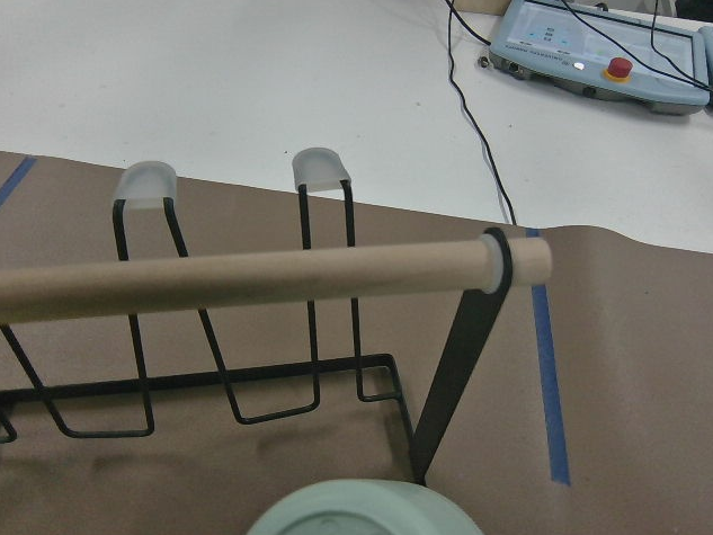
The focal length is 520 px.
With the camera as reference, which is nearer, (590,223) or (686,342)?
(686,342)

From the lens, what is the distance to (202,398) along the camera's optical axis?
0.981 ft

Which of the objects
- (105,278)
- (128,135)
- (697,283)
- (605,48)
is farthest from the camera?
(605,48)

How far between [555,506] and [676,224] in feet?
1.42

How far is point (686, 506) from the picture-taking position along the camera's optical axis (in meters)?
0.28

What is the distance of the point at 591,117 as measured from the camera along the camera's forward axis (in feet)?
2.31

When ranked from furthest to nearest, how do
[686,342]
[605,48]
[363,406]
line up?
[605,48] > [686,342] > [363,406]

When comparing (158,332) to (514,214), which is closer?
(158,332)

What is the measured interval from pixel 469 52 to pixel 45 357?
71.1 centimetres

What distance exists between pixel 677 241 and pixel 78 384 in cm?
58.0

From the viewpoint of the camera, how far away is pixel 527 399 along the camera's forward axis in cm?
31.5

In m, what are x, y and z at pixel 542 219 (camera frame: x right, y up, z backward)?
(0.203, 0.053, -0.573)

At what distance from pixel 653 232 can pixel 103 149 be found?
0.62 metres

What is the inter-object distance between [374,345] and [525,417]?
99 millimetres

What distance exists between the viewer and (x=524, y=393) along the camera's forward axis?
318 mm

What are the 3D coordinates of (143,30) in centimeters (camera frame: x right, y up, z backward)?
(-31.3, 34.9, -77.2)

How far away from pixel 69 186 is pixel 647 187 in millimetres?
606

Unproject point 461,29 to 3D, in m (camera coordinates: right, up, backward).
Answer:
(0.167, 0.379, -0.838)

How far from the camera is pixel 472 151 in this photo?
2.101ft

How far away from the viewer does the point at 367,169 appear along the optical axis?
0.60 metres

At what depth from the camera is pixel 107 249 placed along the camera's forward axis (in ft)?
1.20

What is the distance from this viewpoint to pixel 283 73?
28.43 inches

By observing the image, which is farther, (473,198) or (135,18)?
(135,18)
